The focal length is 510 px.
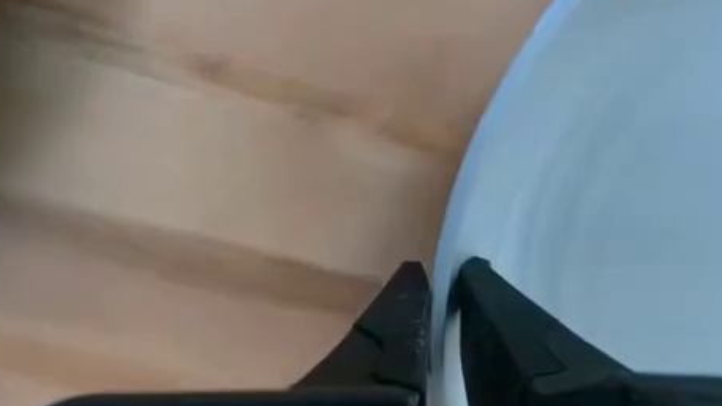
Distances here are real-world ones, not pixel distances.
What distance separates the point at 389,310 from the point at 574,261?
6.3 cm

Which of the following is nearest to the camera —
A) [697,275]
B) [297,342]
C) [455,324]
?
[455,324]

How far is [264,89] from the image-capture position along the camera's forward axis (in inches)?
4.57

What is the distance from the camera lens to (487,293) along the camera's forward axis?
8.7cm

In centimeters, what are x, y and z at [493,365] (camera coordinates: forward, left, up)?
(7.2, -1.9, -2.3)

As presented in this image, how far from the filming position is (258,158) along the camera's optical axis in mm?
123

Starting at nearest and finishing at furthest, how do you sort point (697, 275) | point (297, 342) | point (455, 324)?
point (455, 324)
point (697, 275)
point (297, 342)

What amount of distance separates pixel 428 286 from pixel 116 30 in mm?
86

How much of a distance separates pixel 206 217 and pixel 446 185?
0.060 metres

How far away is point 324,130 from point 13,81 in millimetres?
71

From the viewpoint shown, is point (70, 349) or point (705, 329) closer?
point (705, 329)

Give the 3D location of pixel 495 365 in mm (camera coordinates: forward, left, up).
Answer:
(71, -19, -23)

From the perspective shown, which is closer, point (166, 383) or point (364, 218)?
point (364, 218)

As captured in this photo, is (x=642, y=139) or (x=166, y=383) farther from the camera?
(x=166, y=383)

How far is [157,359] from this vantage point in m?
0.149

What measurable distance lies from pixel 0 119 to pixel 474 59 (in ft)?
0.360

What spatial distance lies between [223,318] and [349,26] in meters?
0.084

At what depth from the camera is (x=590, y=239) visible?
0.395 feet

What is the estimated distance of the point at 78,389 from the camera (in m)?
0.155

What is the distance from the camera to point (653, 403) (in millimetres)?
36

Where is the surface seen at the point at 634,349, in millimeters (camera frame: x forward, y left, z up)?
(129, -71, -38)

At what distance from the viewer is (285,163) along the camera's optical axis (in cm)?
12.3

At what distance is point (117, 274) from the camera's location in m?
0.138
